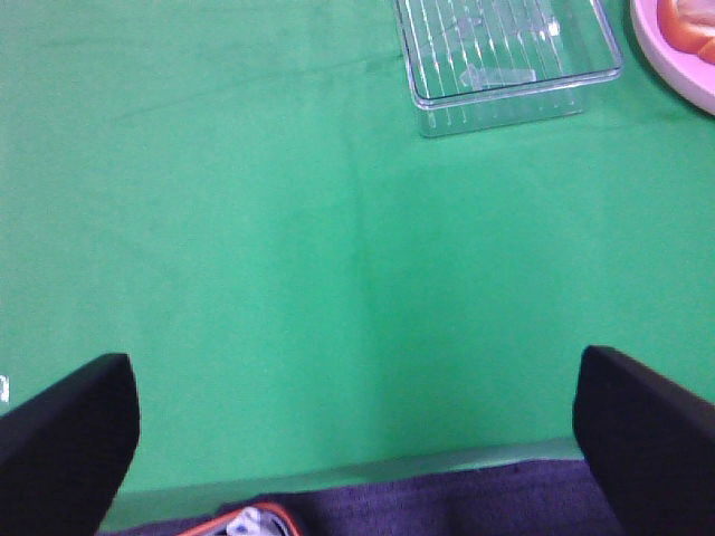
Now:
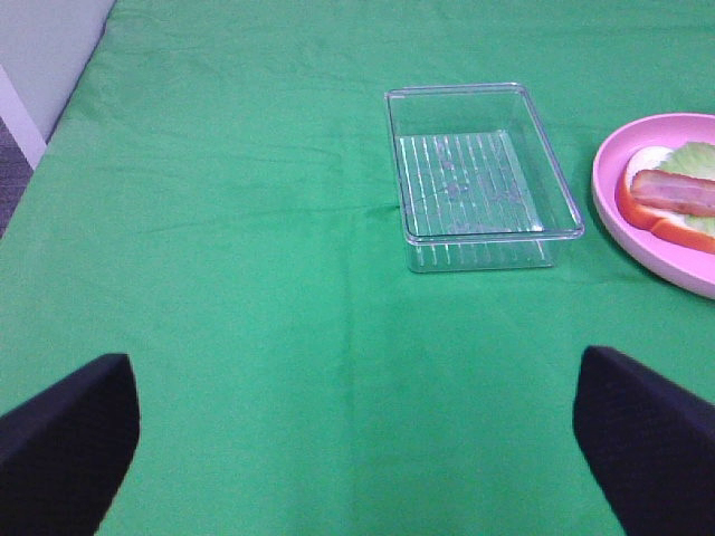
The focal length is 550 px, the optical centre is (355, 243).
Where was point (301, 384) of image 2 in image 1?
[315, 277]
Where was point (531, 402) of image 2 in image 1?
[559, 271]
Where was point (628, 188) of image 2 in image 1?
[674, 2]
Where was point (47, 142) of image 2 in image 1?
out of view
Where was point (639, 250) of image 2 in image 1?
[685, 83]
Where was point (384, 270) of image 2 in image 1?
[392, 138]
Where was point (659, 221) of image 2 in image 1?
[709, 42]
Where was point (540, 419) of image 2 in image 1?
[569, 288]
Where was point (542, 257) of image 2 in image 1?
[572, 103]
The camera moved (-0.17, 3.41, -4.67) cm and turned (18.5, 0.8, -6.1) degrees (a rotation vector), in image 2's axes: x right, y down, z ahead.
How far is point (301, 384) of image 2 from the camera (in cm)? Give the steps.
In image 1: (315, 277)
Lens distortion: small
Without the rotation = (315, 277) rotated by (-18.5, -0.8, 6.1) degrees = (290, 460)
Shift in y = 460 − 384 = 76 px
Pixels from centre = 460 − 243 = 217 px
Depth = (focal length × move down − pixels from centre × move ahead) / shift = (550 × 3.41 − 217 × (-4.67)) / 76 = (1875.5 − (-1013.39)) / 76 = 2888.89 / 76 = 38.0 cm
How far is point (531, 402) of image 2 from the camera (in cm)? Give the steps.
In image 1: (559, 271)
Lens distortion: small
Without the rotation = (559, 271) rotated by (-18.5, -0.8, 6.1) degrees = (552, 481)
Shift in y = 481 − 402 = 79 px
Pixels from centre = 481 − 243 = 238 px
Depth = (focal length × move down − pixels from centre × move ahead) / shift = (550 × 3.41 − 238 × (-4.67)) / 79 = (1875.5 − (-1111.46)) / 79 = 2986.96 / 79 = 37.8 cm
